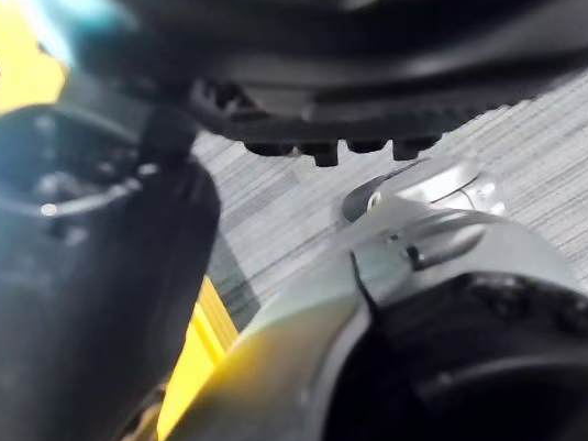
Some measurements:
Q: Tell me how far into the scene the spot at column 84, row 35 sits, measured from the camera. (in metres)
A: 0.043 m or so.
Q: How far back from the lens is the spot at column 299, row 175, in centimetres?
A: Close to 65.4 cm.
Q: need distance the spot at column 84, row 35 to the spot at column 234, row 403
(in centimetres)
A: It's about 8.3 cm.
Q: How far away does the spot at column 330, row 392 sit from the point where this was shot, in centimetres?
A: Looks like 8.0 cm.
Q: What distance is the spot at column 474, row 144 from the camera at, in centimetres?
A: Looks like 56.5 cm.
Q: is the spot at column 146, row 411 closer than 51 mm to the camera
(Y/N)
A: N
